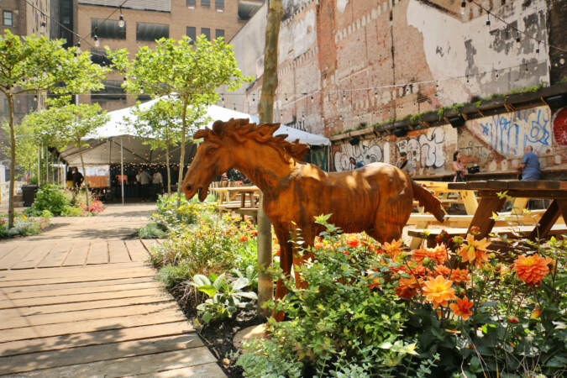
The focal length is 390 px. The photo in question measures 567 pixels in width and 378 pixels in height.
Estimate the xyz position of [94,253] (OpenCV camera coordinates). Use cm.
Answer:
(-288, 98, 590)

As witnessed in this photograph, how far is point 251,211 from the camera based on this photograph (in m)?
5.68

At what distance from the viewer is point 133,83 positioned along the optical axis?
31.4 ft

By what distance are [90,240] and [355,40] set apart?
523 inches

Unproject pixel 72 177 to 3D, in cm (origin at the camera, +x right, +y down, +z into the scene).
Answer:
(-1022, -55, 1873)

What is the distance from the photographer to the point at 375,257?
2123mm

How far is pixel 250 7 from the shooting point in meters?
44.7

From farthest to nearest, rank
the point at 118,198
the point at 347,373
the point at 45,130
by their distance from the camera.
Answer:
the point at 118,198, the point at 45,130, the point at 347,373

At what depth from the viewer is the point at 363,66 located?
15789 millimetres

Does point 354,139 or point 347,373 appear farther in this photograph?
point 354,139

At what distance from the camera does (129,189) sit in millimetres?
24656

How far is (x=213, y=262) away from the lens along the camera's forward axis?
3.78m

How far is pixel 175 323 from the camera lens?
2943mm

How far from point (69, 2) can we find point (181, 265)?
185 ft

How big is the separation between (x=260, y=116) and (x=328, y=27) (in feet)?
56.1

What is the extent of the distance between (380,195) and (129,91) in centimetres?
940

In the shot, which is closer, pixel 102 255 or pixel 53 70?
pixel 102 255

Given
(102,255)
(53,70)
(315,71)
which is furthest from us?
(315,71)

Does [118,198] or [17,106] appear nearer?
[118,198]

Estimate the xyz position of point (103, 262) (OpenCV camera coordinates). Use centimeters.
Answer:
(-243, 100, 523)

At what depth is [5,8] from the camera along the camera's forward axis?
34875 mm

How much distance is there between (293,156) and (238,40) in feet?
107

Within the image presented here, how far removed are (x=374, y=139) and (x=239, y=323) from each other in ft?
44.1
